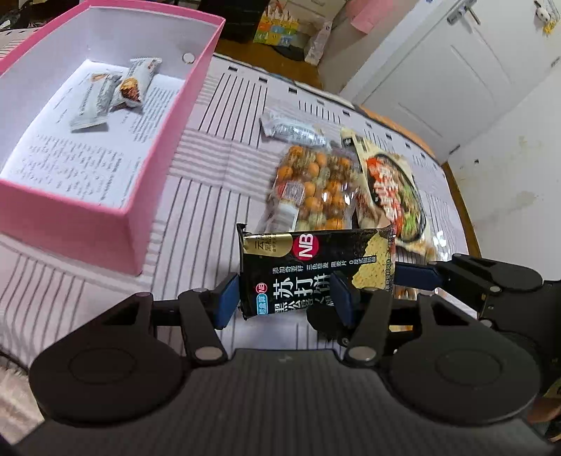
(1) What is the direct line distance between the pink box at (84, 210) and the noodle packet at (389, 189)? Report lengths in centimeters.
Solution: 30.9
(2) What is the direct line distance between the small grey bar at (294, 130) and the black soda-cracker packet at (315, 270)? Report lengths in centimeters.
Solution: 22.0
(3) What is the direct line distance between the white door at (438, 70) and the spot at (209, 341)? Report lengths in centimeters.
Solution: 147.9
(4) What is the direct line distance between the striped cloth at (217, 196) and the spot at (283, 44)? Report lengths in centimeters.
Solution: 157.8
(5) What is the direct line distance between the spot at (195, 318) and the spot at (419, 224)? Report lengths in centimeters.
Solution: 32.0
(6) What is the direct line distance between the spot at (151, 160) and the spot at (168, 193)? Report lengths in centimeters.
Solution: 11.1
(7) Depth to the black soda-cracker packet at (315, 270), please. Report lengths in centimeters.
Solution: 15.1
